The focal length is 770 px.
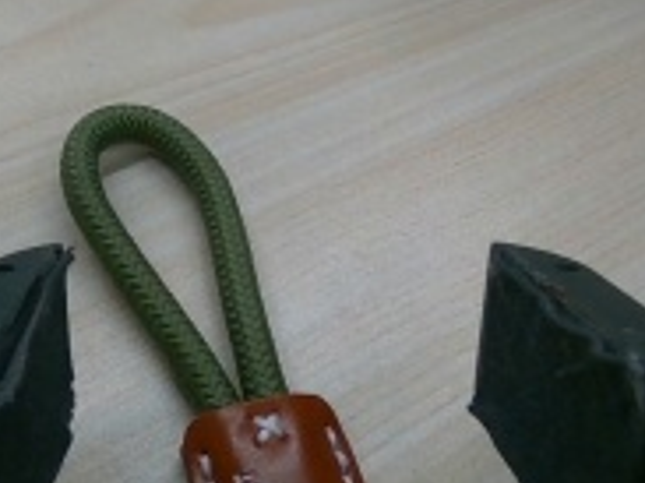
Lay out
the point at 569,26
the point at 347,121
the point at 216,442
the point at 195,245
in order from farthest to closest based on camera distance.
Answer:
1. the point at 569,26
2. the point at 347,121
3. the point at 195,245
4. the point at 216,442

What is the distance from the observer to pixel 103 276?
0.436ft

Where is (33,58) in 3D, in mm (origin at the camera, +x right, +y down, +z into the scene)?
(-62, -39, 157)

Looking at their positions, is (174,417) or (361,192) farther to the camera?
(361,192)

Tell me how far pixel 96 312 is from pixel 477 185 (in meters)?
0.082

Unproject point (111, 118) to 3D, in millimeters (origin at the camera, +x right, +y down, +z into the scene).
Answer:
(-41, -24, 144)

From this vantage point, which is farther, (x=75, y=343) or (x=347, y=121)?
(x=347, y=121)

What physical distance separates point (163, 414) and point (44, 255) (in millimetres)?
45

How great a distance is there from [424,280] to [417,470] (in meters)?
0.037

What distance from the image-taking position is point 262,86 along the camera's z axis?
6.55 inches

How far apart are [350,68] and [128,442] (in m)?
0.098

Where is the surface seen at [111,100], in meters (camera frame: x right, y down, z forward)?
(-0.044, -0.029, 0.156)

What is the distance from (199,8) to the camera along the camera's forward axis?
0.175m

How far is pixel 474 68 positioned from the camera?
0.600 feet

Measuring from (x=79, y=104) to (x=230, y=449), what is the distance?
0.081m

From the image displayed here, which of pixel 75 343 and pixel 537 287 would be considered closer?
pixel 537 287

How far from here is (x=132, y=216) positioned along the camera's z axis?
14.1 centimetres

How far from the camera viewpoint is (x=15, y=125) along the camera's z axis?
14.7cm

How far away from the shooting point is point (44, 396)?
81 mm

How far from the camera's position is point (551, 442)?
0.085 m

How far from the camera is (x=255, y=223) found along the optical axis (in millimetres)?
147

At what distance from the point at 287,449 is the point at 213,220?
1.82 inches

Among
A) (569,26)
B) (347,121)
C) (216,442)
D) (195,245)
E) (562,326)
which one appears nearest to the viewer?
(562,326)
